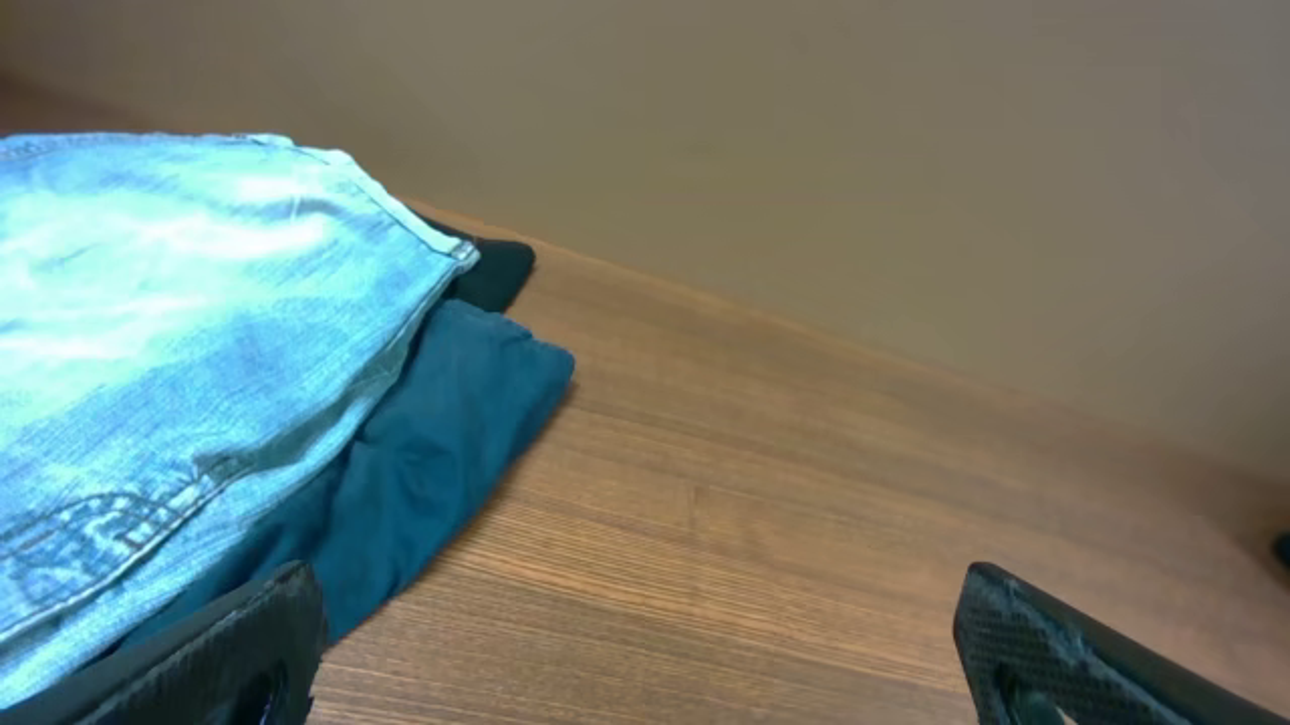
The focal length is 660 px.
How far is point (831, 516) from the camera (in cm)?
40.8
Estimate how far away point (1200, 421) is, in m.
0.691
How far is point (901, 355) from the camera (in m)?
0.661
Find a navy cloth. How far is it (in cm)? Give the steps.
Location: (373, 516)
Opposite edges: (318, 475), (420, 570)
Apparent span = sqrt((420 - 318)**2 + (570 - 475)**2) = 139 px
Real span ~ 6.1 cm
Depth = focal length * real span / apparent span = 660 * 6.1 / 139 = 29.0 cm
